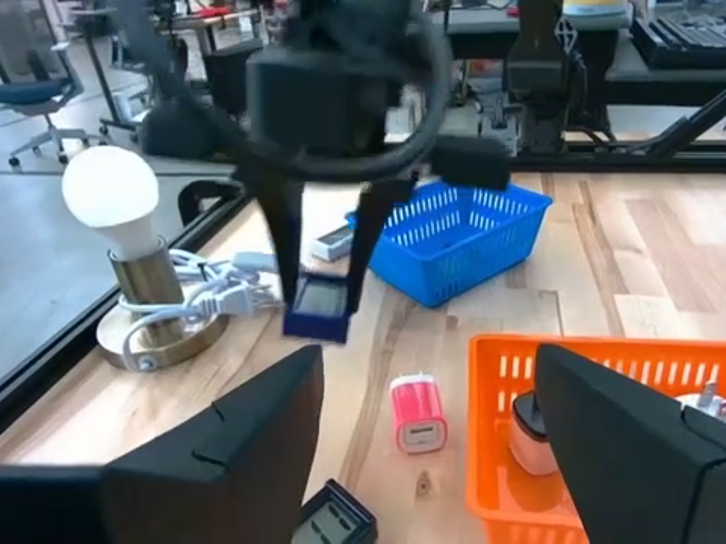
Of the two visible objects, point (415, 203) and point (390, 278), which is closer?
point (390, 278)

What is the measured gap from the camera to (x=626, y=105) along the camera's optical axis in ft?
2.782

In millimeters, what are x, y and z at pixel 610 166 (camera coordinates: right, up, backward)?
(315, 134, -606)

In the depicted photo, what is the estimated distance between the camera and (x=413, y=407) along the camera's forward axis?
272 millimetres

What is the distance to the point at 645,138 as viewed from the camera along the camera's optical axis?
0.635 meters

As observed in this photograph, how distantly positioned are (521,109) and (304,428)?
2.021 feet

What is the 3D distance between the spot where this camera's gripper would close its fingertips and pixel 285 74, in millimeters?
120

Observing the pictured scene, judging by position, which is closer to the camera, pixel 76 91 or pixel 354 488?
pixel 354 488

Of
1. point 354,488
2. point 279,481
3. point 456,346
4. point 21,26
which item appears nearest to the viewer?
point 279,481

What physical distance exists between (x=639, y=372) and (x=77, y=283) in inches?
101.20

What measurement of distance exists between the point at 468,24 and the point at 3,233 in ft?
10.082

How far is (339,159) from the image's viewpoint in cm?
18.5

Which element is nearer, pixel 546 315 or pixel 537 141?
pixel 546 315

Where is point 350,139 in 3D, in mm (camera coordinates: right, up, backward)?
(-5, 50, -186)

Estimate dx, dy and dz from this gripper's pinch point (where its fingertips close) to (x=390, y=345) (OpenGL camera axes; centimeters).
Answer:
(0.5, -3.5, -25.7)

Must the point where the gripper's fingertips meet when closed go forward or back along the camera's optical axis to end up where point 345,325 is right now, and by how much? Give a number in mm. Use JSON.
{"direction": "forward", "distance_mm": 137}

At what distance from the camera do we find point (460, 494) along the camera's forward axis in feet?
0.832

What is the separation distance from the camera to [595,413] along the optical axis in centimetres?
7.9

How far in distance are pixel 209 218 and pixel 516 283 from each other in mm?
341

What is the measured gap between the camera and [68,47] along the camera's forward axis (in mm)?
4058

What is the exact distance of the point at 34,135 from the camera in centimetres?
433.8

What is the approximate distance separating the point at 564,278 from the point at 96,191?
36.3cm

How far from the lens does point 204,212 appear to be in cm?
56.7

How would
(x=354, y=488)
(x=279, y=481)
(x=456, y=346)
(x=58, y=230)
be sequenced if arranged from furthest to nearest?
(x=58, y=230), (x=456, y=346), (x=354, y=488), (x=279, y=481)

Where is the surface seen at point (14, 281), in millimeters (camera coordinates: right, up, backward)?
(-1679, -48, -2435)

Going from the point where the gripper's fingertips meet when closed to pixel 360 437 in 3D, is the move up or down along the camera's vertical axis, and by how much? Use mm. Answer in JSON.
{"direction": "down", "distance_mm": 79}

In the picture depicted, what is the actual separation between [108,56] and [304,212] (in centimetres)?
473.5
